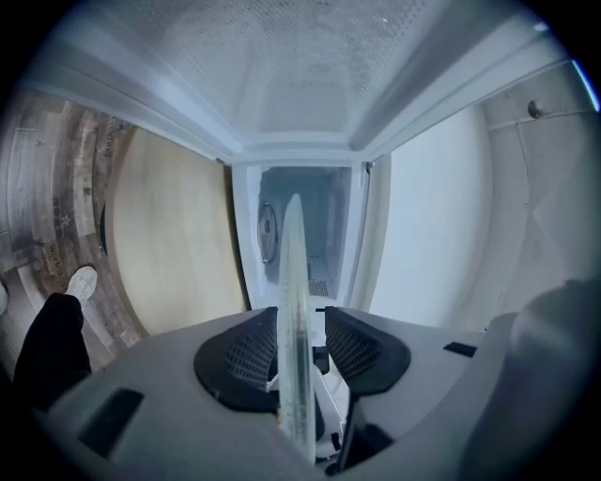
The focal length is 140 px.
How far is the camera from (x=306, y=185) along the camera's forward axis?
463 mm

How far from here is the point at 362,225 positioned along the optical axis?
0.24m

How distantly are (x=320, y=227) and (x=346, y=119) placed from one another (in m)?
0.41

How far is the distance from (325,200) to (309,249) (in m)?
0.19

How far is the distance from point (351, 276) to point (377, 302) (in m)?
1.03

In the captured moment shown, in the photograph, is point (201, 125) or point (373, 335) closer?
point (373, 335)

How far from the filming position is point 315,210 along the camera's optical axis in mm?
492

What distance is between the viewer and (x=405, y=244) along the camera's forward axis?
0.92 metres

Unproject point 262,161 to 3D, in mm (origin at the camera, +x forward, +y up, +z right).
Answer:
(200, 122, -59)

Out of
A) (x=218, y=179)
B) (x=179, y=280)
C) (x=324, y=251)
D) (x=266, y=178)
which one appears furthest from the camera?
(x=324, y=251)

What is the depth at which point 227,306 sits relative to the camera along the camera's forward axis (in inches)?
9.82

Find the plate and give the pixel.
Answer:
(293,281)

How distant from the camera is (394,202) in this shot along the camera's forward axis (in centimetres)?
84.8

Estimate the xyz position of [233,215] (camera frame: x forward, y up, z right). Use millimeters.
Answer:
(266, 47, -135)

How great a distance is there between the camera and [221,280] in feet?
0.76

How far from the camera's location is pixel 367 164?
8.01 inches

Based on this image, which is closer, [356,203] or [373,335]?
[373,335]

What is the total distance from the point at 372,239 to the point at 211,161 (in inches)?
44.76
